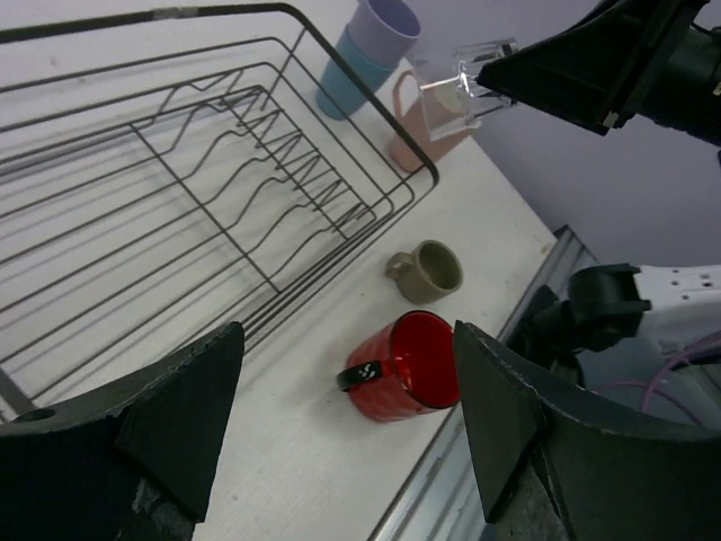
Q: To grasp the small olive-beige cup at column 417, row 269, what opening width is needed? In centimetres, please.
A: About 7.9 cm
Q: I'd like the distance from the camera to the small olive-beige cup at column 417, row 269. In centimetres, please.
A: About 48.1 cm
Q: So how far away from us is the rack in this picture? In centimetres, please.
A: About 42.0 cm
Q: For this photo, is the dark blue cup at column 341, row 89 or the red handled mug at column 399, row 377 closer to the camera?
A: The red handled mug
